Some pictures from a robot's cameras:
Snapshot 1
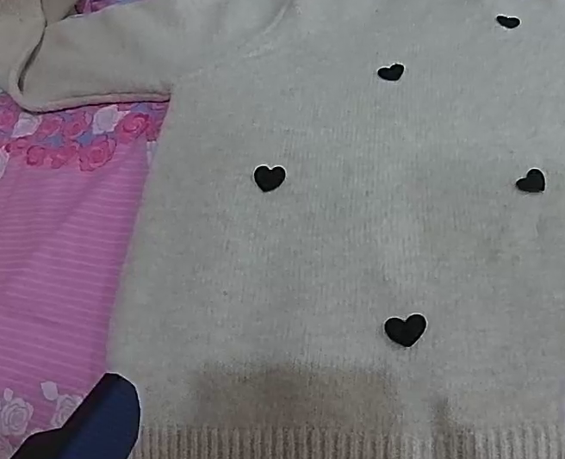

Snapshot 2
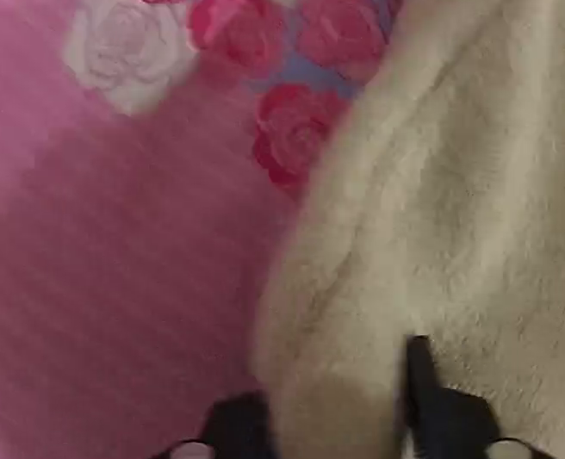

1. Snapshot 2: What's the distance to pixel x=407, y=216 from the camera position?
121 mm
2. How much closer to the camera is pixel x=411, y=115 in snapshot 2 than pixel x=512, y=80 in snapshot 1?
221 mm
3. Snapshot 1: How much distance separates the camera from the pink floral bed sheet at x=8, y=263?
358 mm
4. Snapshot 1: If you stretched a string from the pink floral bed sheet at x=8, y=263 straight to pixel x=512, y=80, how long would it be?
389 mm
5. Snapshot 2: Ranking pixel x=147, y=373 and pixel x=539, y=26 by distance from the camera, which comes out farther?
Pixel x=539, y=26
